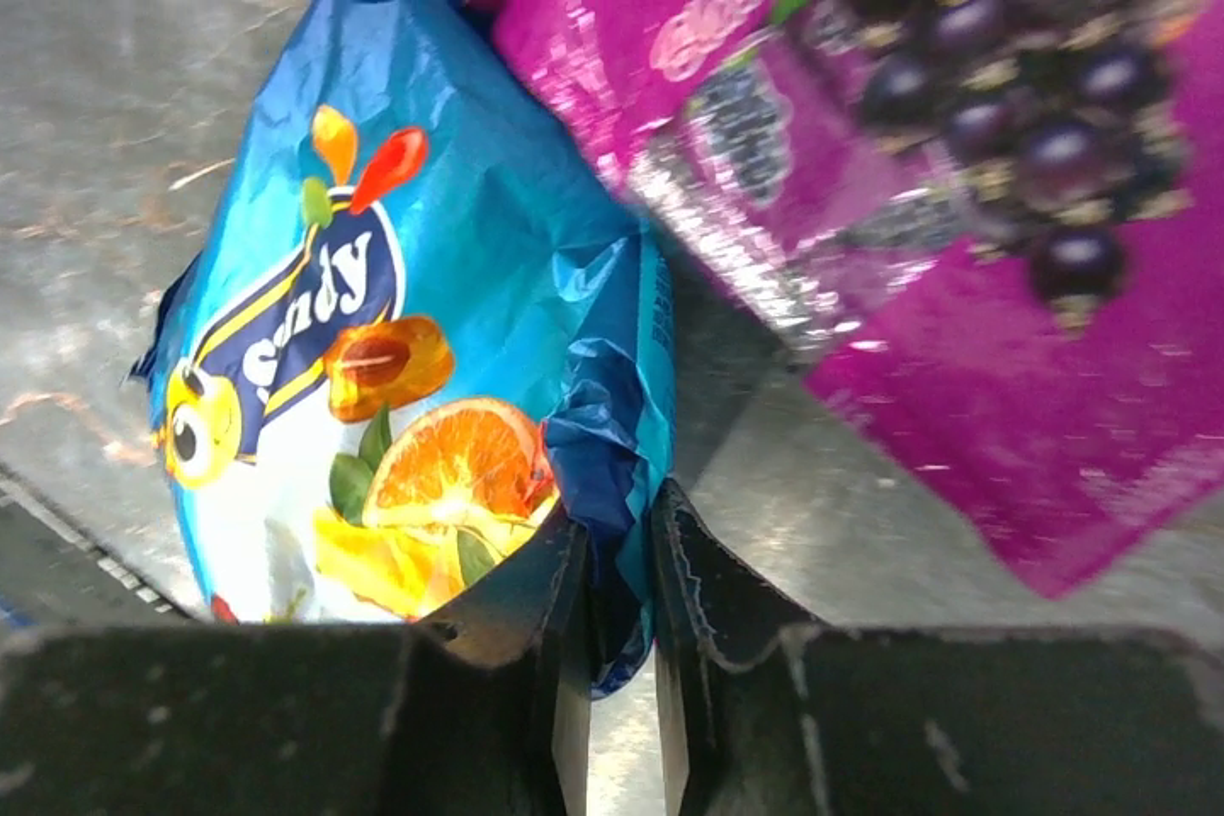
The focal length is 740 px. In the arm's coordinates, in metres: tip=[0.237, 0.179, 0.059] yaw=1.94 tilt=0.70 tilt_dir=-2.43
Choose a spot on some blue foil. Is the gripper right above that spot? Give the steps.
Blue foil: at (410, 374)
Spot straight below the gripper: (678, 429)
Offset right in the picture ≈ -0.039 m
Offset up in the picture ≈ 0.025 m
Picture right, in the arm's axes = (cos(yaw), sin(yaw)) = (cos(1.94), sin(1.94)) = (-0.361, 0.933)
Picture up, in the arm's axes = (-sin(yaw), cos(yaw)) = (-0.933, -0.361)
Move = offset right × picture right + offset up × picture up = -0.039 × (-0.361, 0.933) + 0.025 × (-0.933, -0.361) = (-0.009, -0.045) m
Target = tip + move = (0.237, 0.179) + (-0.009, -0.045) = (0.228, 0.134) m
Distance to move = √((-0.009)² + (-0.045)²) = 0.046 m
Lined up (within 0.02 m)? 0.046 ≥ 0.02, so no
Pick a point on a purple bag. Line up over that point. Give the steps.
Purple bag: at (1002, 254)
Spot straight below the gripper: (678, 429)
Offset right in the picture ≈ 0.064 m
Offset up in the picture ≈ 0.048 m
Picture right, in the arm's axes = (cos(yaw), sin(yaw)) = (cos(1.94), sin(1.94)) = (-0.361, 0.933)
Picture up, in the arm's axes = (-sin(yaw), cos(yaw)) = (-0.933, -0.361)
Move = offset right × picture right + offset up × picture up = 0.064 × (-0.361, 0.933) + 0.048 × (-0.933, -0.361) = (-0.068, 0.042) m
Target = tip + move = (0.237, 0.179) + (-0.068, 0.042) = (0.169, 0.221) m
Distance to move = √((-0.068)² + 0.042²) = 0.080 m
Already lined up (within 0.02 m)? 0.080 ≥ 0.02, so no
